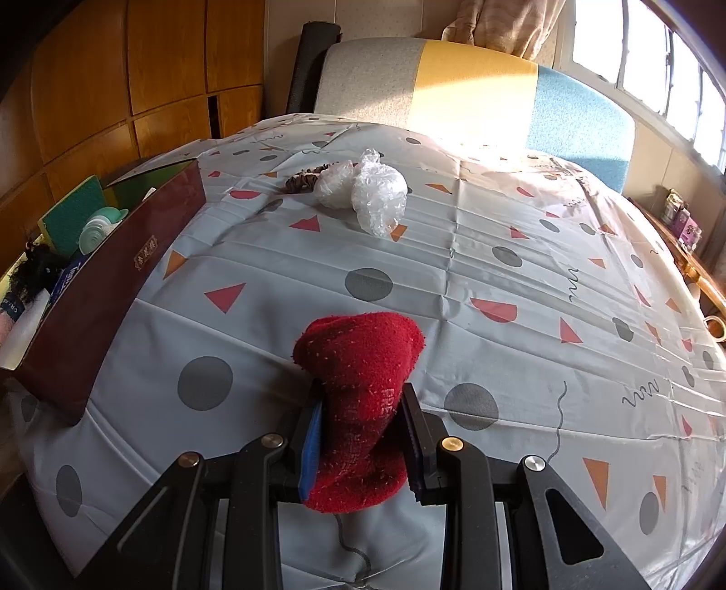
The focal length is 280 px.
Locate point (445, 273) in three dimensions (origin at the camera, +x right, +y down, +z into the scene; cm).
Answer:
(6.3, -3.2, 19.8)

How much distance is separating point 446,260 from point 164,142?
121.3 centimetres

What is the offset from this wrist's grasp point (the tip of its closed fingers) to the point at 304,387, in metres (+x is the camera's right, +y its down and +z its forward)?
(-0.028, -0.003, 0.000)

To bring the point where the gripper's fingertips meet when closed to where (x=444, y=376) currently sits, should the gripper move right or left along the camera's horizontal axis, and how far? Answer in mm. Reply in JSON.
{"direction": "right", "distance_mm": 43}

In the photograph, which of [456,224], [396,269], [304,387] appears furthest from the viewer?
[456,224]

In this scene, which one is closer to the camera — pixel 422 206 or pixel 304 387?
pixel 304 387

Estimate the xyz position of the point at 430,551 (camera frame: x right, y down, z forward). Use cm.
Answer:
(2.8, 9.4, 8.0)

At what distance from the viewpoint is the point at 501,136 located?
0.642m

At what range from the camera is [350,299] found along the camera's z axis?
0.564 feet

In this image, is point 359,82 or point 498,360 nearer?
point 498,360

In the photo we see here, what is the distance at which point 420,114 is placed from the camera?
2.332 feet

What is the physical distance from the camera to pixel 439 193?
0.301m

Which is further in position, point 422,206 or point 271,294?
point 422,206

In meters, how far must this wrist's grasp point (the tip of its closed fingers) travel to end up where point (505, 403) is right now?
0.077

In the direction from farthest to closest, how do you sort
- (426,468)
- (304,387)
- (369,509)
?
(304,387) > (369,509) > (426,468)

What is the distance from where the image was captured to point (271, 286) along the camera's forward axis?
0.570 feet

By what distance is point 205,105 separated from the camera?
2.695 ft

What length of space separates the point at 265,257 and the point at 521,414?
19.5 centimetres

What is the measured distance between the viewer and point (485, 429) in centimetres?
12.1

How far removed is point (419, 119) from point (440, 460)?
0.954 m

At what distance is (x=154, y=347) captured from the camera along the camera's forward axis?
0.132m

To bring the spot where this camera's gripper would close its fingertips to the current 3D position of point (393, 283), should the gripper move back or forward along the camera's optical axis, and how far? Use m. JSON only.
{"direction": "forward", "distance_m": 0.056}

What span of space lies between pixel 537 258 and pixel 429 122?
2.446ft

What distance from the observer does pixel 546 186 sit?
386 millimetres

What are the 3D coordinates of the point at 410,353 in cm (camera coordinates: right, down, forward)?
(1.9, 1.4, 10.8)

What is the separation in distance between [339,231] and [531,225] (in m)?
0.235

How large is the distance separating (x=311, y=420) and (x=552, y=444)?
12.9cm
